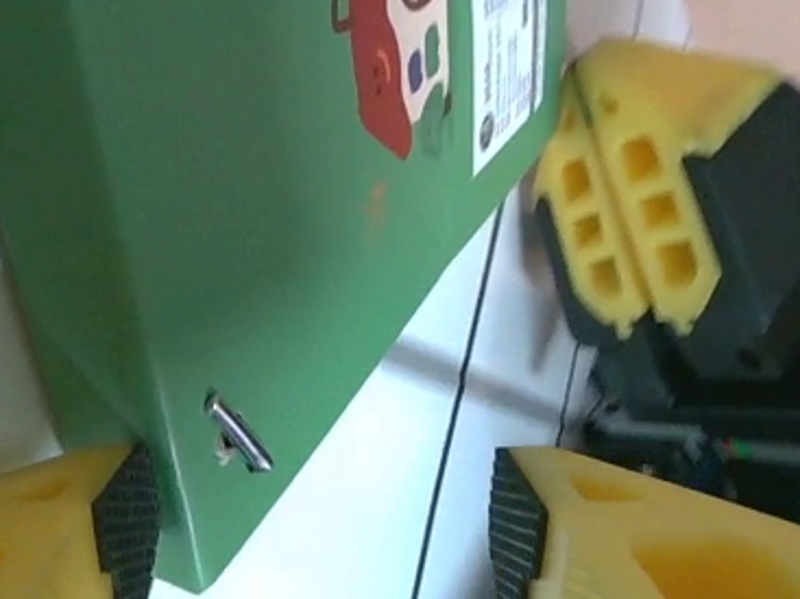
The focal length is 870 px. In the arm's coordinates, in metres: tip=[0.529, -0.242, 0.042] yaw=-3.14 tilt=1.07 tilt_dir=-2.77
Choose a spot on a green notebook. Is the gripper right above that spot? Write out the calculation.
Green notebook: at (247, 125)
Where the gripper would land: (248, 465)
Gap right in the picture ≈ 0.000 m
Gap up in the picture ≈ 0.039 m
Picture right, in the arm's axes = (cos(yaw), sin(yaw)) = (cos(-3.14), sin(-3.14)) = (-1.000, -0.002)
Picture up, in the arm's axes = (-sin(yaw), cos(yaw)) = (0.002, -1.000)
Move = gap right · picture right + gap up · picture up = 0.000 · (-1.000, -0.002) + 0.039 · (0.002, -1.000) = (0.000, -0.039) m
Target = tip + move = (0.529, -0.242) + (0.000, -0.039) = (0.529, -0.281) m
Length of the move = √(0.000² + (-0.039)²) = 0.039 m
Lined up (within 0.02 m)? 0.039 ≥ 0.02, so no
